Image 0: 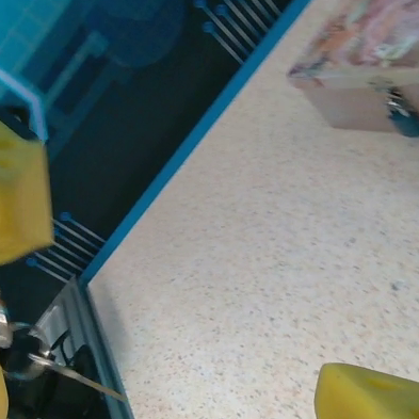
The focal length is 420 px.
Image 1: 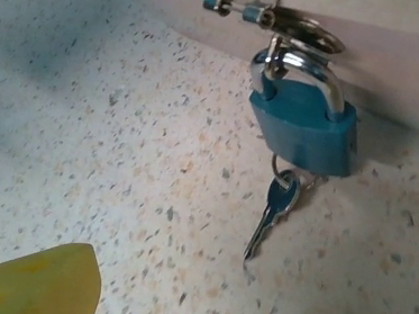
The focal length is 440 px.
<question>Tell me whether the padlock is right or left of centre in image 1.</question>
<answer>right</answer>
